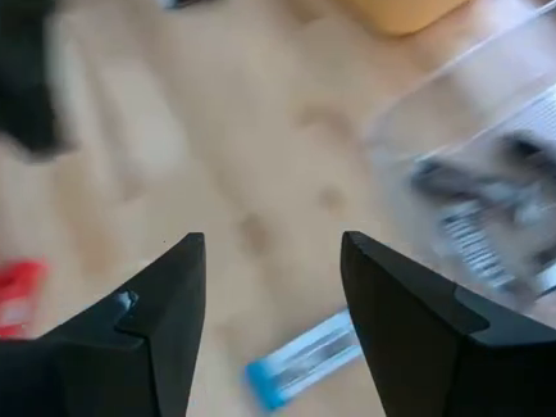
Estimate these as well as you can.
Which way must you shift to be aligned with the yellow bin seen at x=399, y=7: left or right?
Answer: Right.
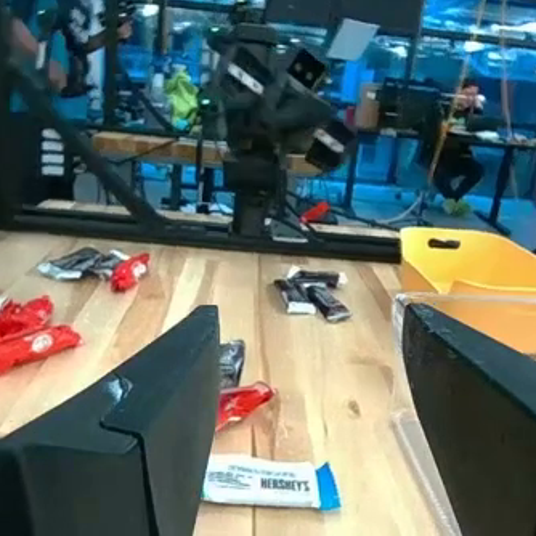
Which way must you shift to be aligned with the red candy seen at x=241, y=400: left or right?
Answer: Left.
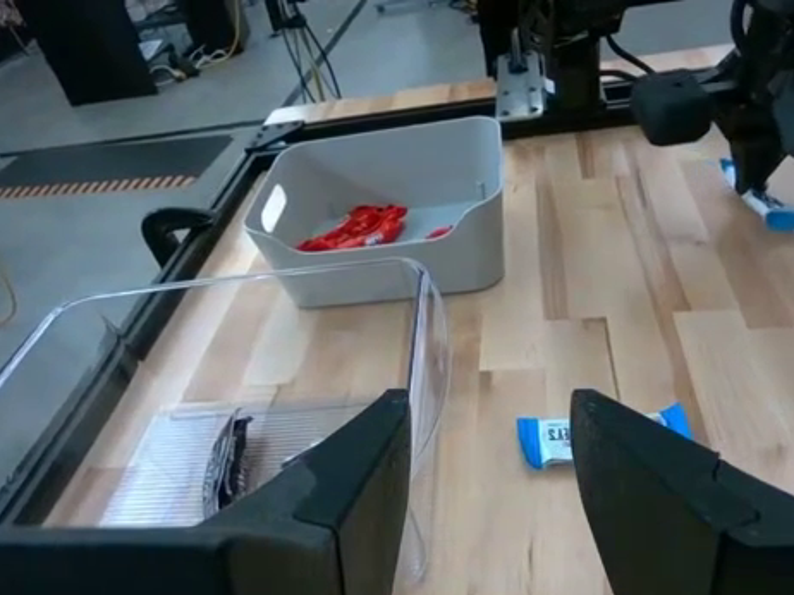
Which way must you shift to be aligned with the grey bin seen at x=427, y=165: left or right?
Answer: Left.
